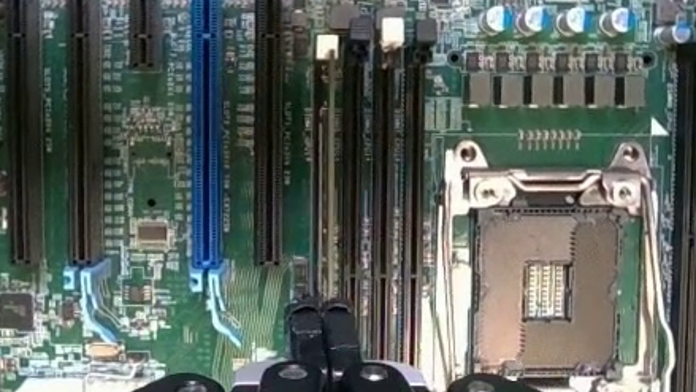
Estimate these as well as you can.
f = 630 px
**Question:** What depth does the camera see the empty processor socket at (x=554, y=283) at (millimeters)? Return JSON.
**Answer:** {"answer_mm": 213}

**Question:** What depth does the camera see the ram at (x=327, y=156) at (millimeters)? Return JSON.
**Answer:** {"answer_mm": 209}

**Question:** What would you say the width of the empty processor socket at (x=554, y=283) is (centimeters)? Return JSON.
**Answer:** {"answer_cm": 4.6}

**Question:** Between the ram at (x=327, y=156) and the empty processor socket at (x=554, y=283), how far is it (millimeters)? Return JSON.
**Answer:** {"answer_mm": 89}

